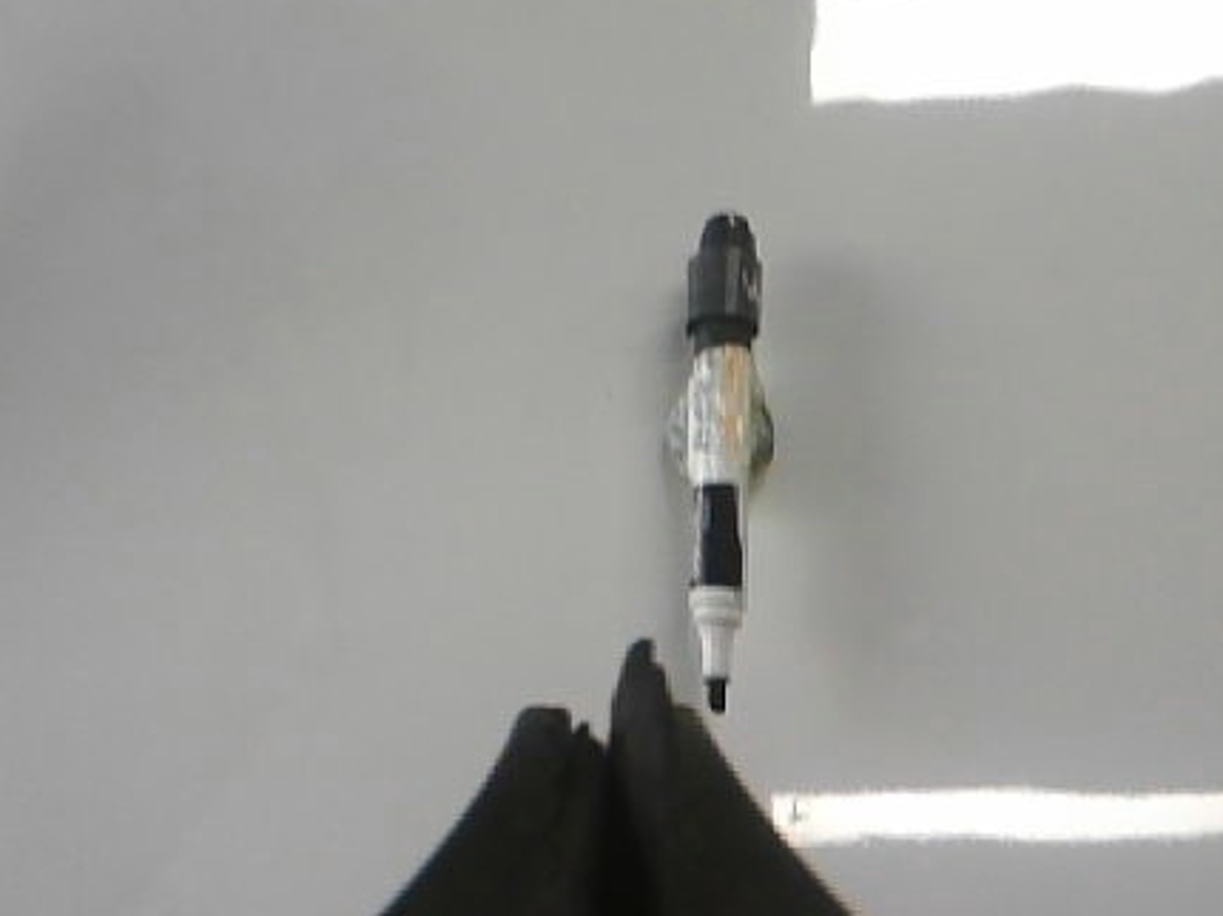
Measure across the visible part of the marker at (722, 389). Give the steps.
Actual size ≈ 13.9 cm
Edge pixels: (722, 214), (722, 712)
Size in pixels = 712 - 214 = 498 px
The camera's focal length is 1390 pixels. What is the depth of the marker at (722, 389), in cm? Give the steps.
Distance = focal length × actual size / size in pixels = 1390 × 13.9 / 498 = 38.8 cm
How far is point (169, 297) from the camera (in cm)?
41.8
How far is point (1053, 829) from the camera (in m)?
0.362
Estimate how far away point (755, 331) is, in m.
0.384
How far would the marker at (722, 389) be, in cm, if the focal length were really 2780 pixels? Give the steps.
Distance = focal length × actual size / size in pixels = 2780 × 13.9 / 498 = 77.6 cm
